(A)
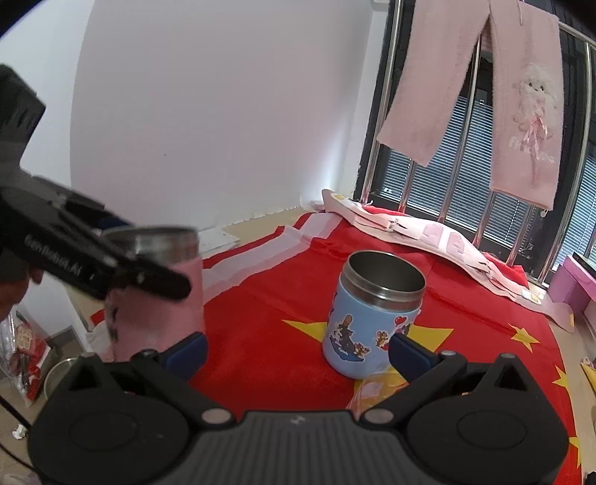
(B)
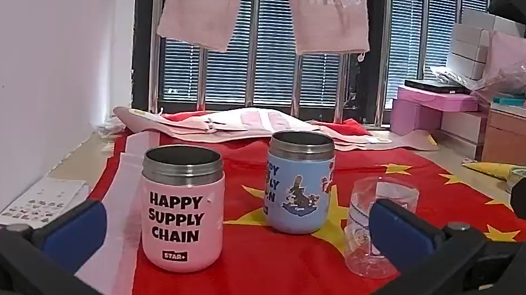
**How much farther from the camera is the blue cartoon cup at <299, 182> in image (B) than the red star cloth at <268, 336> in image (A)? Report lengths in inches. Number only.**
6.2

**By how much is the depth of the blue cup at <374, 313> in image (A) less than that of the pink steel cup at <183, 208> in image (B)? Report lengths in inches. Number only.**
5.6

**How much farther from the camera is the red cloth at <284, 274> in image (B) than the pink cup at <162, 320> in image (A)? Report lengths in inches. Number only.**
9.1

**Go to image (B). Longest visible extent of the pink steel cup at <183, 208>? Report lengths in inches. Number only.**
5.0

